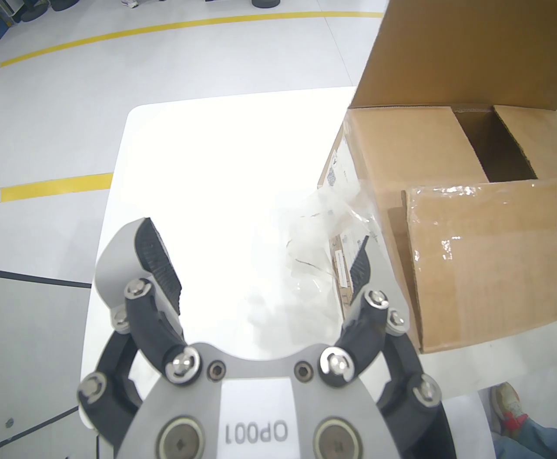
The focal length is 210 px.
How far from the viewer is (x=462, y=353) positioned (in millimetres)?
264

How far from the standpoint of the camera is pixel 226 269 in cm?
32.1

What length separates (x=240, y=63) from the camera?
4.628 feet

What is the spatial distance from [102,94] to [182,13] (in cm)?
109.8

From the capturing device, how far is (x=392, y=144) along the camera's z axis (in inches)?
7.52

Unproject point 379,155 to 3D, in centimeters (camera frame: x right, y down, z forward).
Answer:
(10.5, -6.5, 18.7)

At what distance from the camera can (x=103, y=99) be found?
4.295ft

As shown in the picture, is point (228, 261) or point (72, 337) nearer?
point (228, 261)

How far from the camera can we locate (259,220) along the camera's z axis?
0.347 m

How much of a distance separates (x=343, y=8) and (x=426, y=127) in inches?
93.89

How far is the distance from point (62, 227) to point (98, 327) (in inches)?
40.94

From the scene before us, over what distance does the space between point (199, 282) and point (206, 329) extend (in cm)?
6.7

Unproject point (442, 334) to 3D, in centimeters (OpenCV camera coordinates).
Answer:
(12.2, 7.4, 13.5)

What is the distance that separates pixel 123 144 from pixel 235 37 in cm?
170.3

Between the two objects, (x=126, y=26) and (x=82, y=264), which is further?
(x=126, y=26)

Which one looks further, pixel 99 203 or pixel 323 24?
pixel 323 24

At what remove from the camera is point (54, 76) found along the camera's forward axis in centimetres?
142.8

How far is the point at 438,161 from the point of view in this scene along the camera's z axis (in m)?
0.180

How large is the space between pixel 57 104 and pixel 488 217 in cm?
215.5

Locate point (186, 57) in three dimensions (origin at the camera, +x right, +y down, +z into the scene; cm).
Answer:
(-56.9, -122.6, 144.5)

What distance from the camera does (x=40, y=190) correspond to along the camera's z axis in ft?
3.497

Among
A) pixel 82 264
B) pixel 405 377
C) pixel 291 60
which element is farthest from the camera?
pixel 291 60

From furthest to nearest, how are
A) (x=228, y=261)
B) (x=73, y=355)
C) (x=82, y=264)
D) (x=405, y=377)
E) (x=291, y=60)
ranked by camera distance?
(x=291, y=60), (x=82, y=264), (x=73, y=355), (x=228, y=261), (x=405, y=377)
